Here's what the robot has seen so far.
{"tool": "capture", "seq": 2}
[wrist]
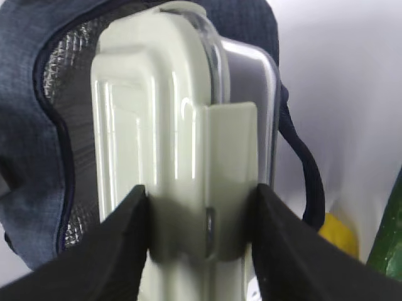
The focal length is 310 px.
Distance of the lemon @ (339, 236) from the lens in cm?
24.1 cm
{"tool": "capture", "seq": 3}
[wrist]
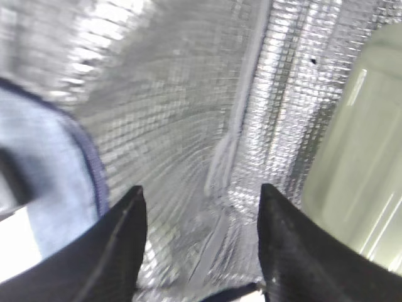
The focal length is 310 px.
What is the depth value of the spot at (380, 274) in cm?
6.4 cm
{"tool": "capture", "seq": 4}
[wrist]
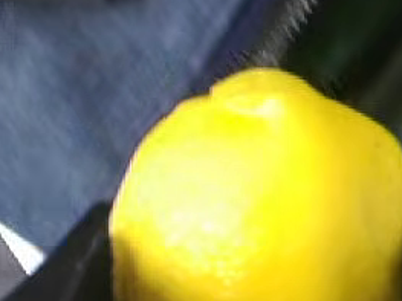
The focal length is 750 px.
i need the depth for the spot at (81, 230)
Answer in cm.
11.2 cm
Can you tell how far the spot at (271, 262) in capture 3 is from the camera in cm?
10.2 cm
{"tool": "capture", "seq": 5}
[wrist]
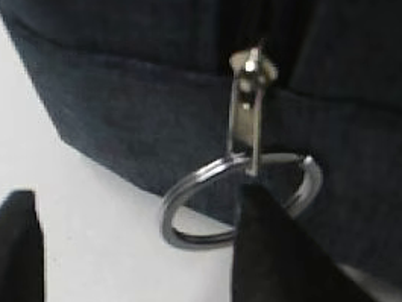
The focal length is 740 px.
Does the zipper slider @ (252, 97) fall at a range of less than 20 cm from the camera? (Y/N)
Y
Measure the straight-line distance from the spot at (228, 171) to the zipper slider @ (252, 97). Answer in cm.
2.1 cm
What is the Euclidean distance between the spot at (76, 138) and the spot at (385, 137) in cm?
7.5 cm
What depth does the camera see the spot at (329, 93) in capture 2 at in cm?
30.1 cm
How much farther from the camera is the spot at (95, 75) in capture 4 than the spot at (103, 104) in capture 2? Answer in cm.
4.3 cm
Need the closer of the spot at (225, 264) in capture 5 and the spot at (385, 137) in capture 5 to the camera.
the spot at (385, 137) in capture 5
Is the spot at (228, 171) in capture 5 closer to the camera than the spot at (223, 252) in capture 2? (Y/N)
N
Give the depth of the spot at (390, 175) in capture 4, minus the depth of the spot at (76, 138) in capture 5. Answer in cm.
-5.2 cm
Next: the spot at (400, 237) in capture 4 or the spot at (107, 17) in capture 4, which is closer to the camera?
the spot at (400, 237) in capture 4
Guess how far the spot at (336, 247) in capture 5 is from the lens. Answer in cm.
16.0 cm
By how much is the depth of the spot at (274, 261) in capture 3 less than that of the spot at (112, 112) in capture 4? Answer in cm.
8.2 cm
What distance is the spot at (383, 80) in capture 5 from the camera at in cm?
9.7 cm
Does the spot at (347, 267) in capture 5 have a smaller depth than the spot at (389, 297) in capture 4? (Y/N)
N
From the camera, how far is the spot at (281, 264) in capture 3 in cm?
9.2 cm
